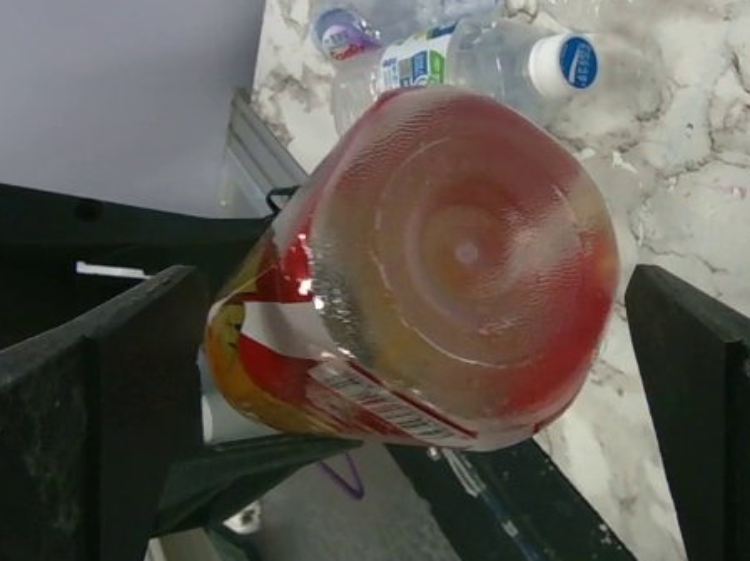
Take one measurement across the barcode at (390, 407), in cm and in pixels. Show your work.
Real size ≈ 3.0 cm
Opposite edges: (320, 366), (448, 441)
Apparent size = sqrt((448 - 320)^2 + (441 - 366)^2) = 148 px
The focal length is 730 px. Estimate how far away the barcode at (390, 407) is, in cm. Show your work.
Depth = focal length * real size / apparent size = 730 * 3.0 / 148 = 14.8 cm
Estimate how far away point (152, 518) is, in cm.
12.2
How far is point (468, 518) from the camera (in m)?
0.48
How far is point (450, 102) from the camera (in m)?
0.16
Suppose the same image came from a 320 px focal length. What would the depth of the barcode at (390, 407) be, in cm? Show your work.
Depth = focal length * real size / apparent size = 320 * 3.0 / 148 = 6.5 cm
